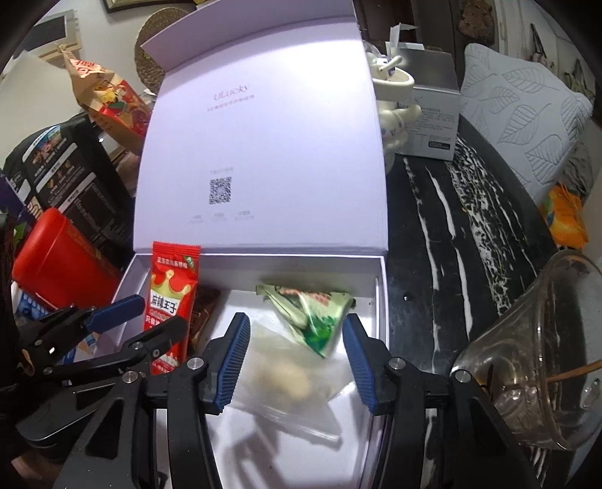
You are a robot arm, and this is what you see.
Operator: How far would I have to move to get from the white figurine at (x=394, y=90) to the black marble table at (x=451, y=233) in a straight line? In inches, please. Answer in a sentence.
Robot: In the real scene, the white figurine at (x=394, y=90) and the black marble table at (x=451, y=233) are separated by 5.7 inches, point to point.
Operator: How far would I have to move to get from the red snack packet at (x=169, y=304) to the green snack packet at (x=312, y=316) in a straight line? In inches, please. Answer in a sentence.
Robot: In the real scene, the red snack packet at (x=169, y=304) and the green snack packet at (x=312, y=316) are separated by 4.2 inches, point to point.
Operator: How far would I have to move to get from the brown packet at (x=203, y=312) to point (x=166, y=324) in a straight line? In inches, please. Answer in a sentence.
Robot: In the real scene, the brown packet at (x=203, y=312) and point (x=166, y=324) are separated by 2.4 inches, point to point.
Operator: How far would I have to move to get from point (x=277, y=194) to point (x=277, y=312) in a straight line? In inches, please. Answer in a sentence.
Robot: In the real scene, point (x=277, y=194) and point (x=277, y=312) are separated by 3.6 inches, point to point.
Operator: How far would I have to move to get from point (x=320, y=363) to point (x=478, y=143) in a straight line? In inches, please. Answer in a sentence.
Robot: In the real scene, point (x=320, y=363) and point (x=478, y=143) are separated by 16.6 inches, point to point.
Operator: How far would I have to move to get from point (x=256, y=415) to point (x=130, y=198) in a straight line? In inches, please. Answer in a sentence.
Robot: In the real scene, point (x=256, y=415) and point (x=130, y=198) are separated by 11.1 inches, point to point.
